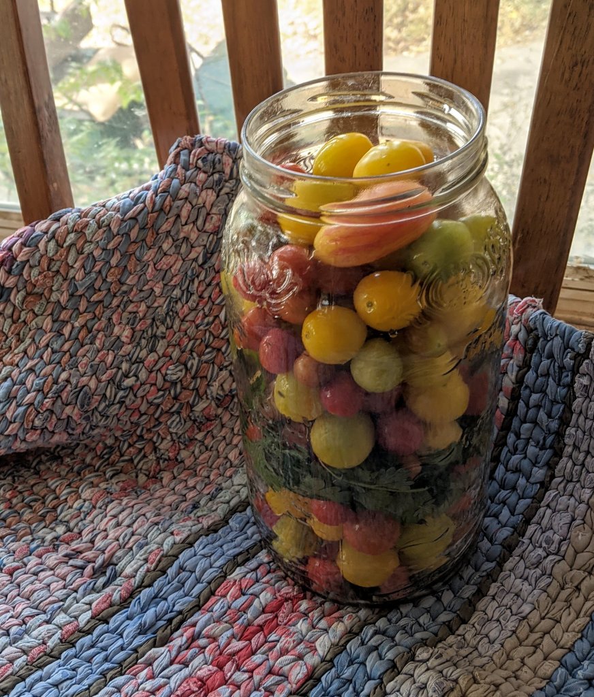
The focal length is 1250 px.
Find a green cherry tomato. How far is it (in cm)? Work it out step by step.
Position in the image: (439, 248)
Opposite edges: (409, 267), (468, 229)
Apparent span = sqrt((468 - 409)**2 + (267 - 229)**2) = 70 px
True span ~ 2.4 cm
Depth = focal length * true span / apparent span = 1250 * 2.4 / 70 = 42.9 cm
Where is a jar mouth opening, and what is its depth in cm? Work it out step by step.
Position in the image: (368, 96)
Opposite edges: (243, 125), (483, 111)
Apparent span = sqrt((483 - 243)**2 + (125 - 111)**2) = 240 px
True span ~ 9.2 cm
Depth = focal length * true span / apparent span = 1250 * 9.2 / 240 = 47.9 cm
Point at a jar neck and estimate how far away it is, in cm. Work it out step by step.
Position in the image: (372, 118)
Opposite edges: (244, 146), (483, 133)
Apparent span = sqrt((483 - 244)**2 + (146 - 133)**2) = 239 px
True span ~ 9.3 cm
Depth = focal length * true span / apparent span = 1250 * 9.3 / 239 = 48.6 cm
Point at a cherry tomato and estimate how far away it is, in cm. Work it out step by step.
Position in the image: (375, 224)
Opposite edges: (315, 255), (431, 195)
Apparent span = sqrt((431 - 315)**2 + (255 - 195)**2) = 131 px
True span ~ 4.4 cm
Depth = focal length * true span / apparent span = 1250 * 4.4 / 131 = 42.0 cm
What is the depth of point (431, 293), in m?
0.43
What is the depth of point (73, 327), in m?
0.56
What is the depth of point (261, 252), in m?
0.46
